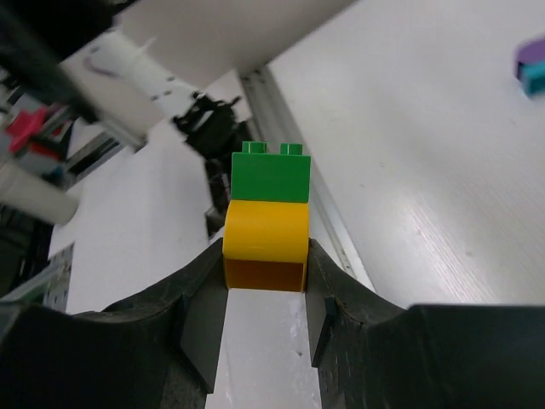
the spot at pixel (x=359, y=183) z distance from camera - 46.9 cm
further back: the spot at pixel (x=431, y=49) or the spot at pixel (x=264, y=169) - the spot at pixel (x=431, y=49)
sensor-to-spot at pixel (x=263, y=311) distance - 44.6 cm
the spot at pixel (x=354, y=216) minus the spot at pixel (x=264, y=207) depth - 31.5 cm
